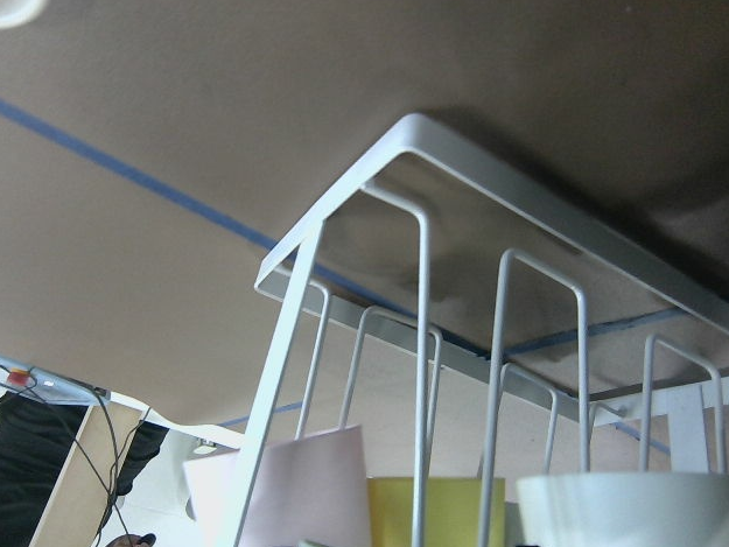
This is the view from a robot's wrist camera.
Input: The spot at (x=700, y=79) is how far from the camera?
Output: The spot at (x=700, y=79) sits about 13.8 centimeters away.
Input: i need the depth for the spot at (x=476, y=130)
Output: That's 16.6 centimeters.
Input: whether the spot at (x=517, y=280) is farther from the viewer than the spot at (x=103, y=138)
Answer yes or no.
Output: yes
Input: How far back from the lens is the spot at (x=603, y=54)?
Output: The depth is 13.7 centimeters.
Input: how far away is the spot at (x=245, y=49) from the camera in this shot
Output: Close to 15.6 centimeters.
